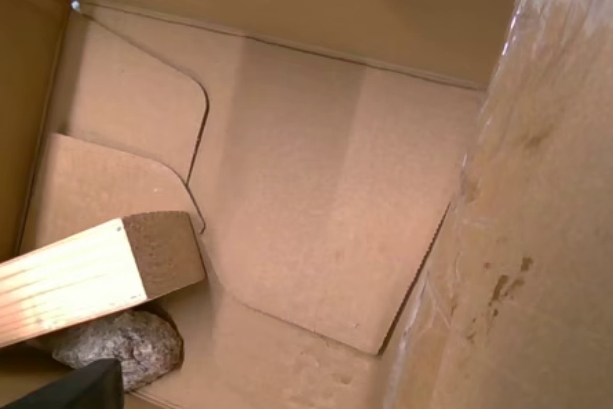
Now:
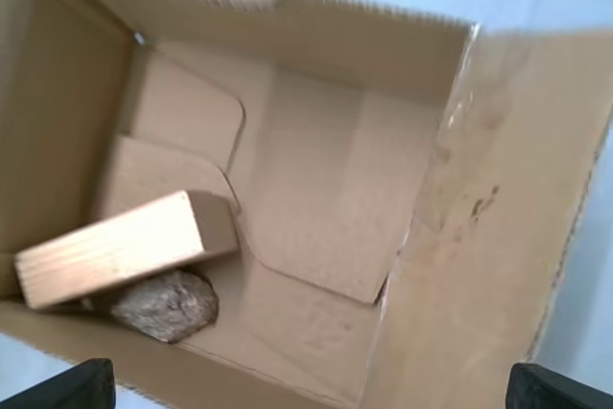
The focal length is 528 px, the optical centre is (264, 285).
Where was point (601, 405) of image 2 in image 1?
on the gripper
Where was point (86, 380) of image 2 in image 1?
on the gripper
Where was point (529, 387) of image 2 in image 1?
on the gripper
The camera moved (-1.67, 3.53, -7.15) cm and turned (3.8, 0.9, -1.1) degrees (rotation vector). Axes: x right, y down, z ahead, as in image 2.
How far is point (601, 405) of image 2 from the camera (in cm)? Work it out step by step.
In image 1: it moves with the camera, so can't triangulate
Depth by eye ≈ 8.2 cm
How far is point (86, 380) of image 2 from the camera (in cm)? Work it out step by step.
In image 1: it moves with the camera, so can't triangulate
Depth by eye ≈ 9.1 cm
